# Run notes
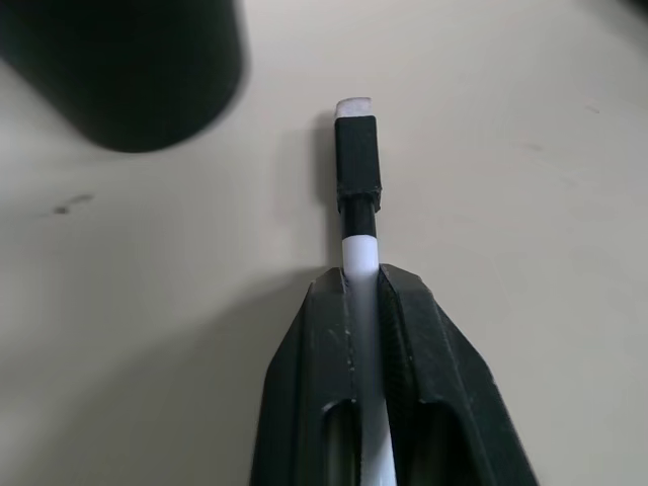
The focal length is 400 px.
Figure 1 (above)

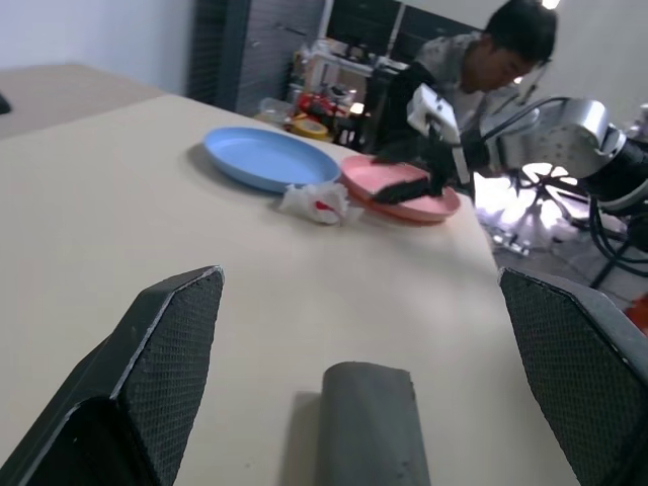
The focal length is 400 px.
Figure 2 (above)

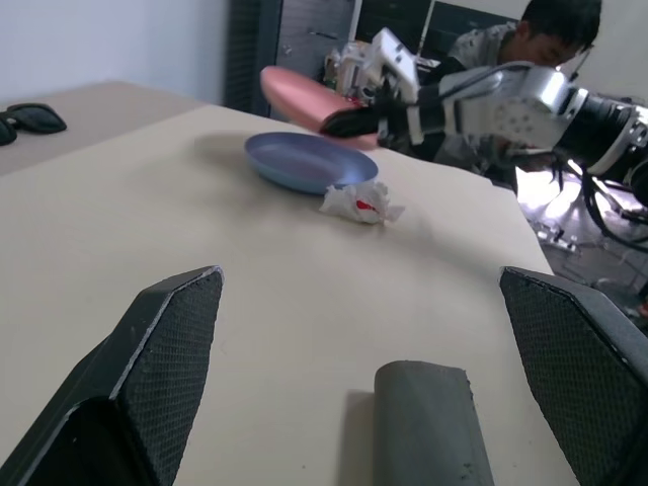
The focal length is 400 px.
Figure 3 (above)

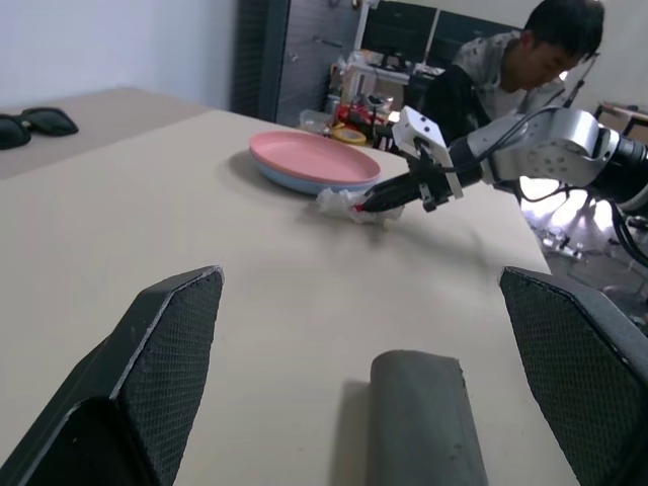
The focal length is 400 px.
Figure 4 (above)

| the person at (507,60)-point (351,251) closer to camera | point (351,251) |
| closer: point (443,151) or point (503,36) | point (443,151) |
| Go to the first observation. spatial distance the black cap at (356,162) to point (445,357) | 60 millimetres |
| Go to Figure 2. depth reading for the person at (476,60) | 1120 millimetres |
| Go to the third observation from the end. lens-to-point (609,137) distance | 393 millimetres |
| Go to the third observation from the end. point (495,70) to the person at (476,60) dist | 61 millimetres |
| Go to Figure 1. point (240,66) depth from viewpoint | 126 millimetres |
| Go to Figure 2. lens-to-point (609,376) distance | 64 millimetres |
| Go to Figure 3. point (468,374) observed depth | 288 millimetres |
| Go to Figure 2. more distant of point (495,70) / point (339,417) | point (495,70) |
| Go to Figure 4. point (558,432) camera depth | 76 millimetres |
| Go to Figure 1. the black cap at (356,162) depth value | 106 millimetres |
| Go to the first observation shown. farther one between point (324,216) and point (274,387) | point (324,216) |
